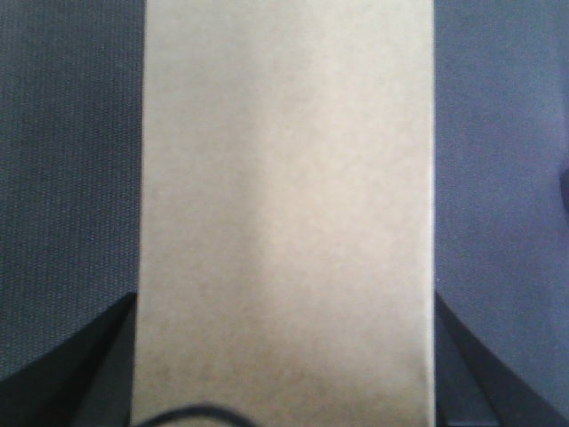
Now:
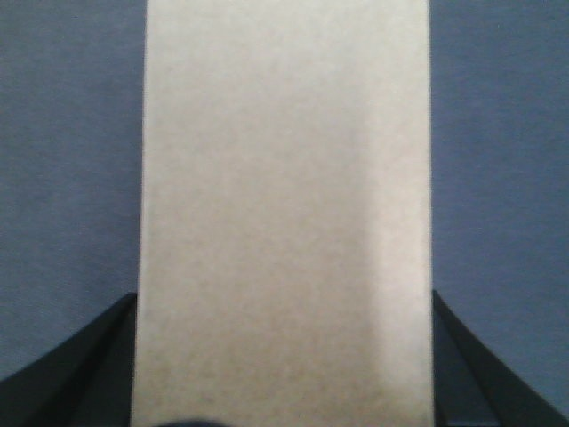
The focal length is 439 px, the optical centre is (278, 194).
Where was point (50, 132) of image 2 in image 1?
out of view
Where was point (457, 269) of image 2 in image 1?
[28, 271]
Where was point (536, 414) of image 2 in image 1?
on the gripper
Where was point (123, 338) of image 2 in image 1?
on the gripper
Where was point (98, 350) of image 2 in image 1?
on the gripper
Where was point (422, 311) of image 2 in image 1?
moved
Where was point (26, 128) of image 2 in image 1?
out of view
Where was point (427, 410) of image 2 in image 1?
moved
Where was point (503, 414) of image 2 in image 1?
on the gripper
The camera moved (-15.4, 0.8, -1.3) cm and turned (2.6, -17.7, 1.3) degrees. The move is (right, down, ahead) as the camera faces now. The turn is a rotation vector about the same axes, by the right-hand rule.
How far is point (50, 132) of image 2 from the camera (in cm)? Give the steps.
Same point in image 1: out of view, so can't triangulate
Depth ≈ 27.1 cm
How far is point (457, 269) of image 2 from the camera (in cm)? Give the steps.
Same point in image 1: (28, 271)
Lens distortion: small
Without the rotation = (28, 271) rotated by (-2.6, 17.7, -1.3) degrees = (185, 286)
Disparity in x = 185 − 457 = -272 px
Pixels from centre = 185 − 278 = -93 px
Depth = (focal length × move right − pixels from centre × move ahead) / disparity = (439 × (-15.4) − (-93) × (-1.3)) / (-272) = (-6760.6 − 120.9) / (-272) = -6881.5 / (-272) = 25.3 cm
